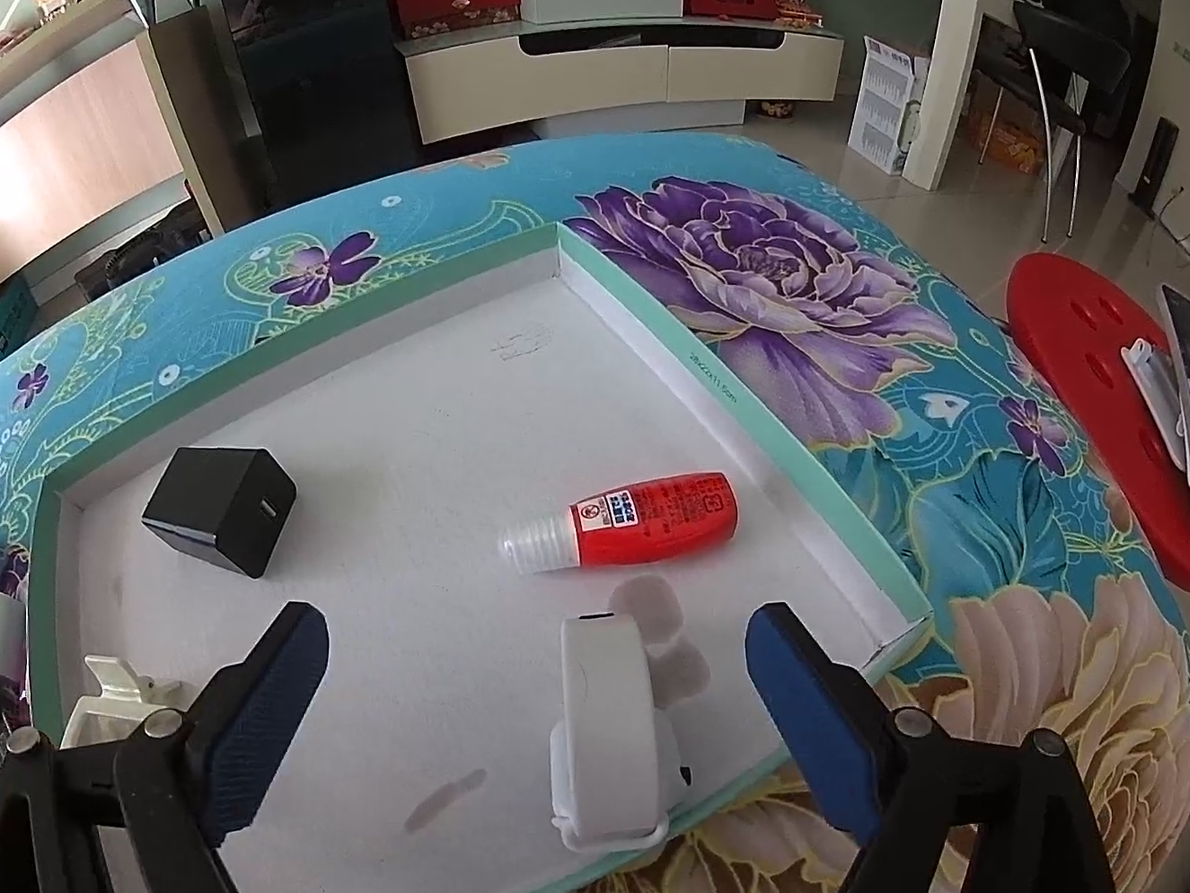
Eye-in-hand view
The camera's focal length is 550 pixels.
> The red bottle at pixel (642,522) — how wide is it in reality? Give it in inches.
0.9
> Measure the red bottle at pixel (642,522) for me, longest side. Give it in inches.
2.9
> How far back from the lens is the red bottle at pixel (642,522)? Give it in inches.
6.5
